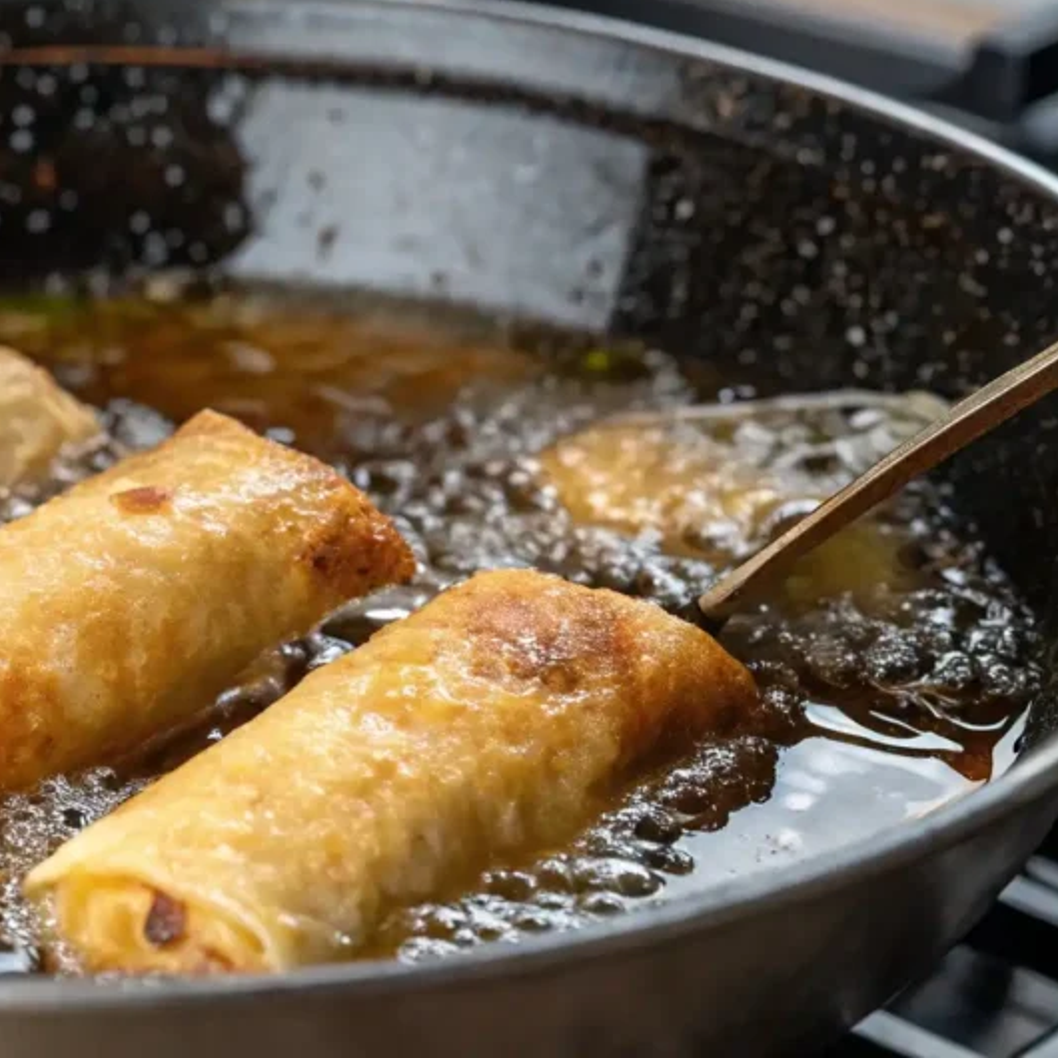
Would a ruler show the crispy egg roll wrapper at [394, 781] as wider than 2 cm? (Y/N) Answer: Y
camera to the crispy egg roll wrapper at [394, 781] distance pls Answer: 44.5 cm
